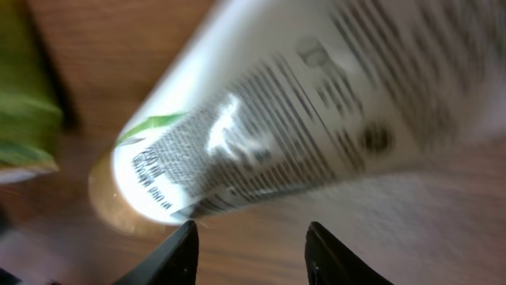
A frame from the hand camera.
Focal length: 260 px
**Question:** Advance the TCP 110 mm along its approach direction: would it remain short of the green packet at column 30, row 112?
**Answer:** Nope.

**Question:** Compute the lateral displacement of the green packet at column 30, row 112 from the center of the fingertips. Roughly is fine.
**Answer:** 124 mm left.

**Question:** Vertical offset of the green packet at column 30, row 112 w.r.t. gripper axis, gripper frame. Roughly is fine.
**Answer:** 27 mm up.

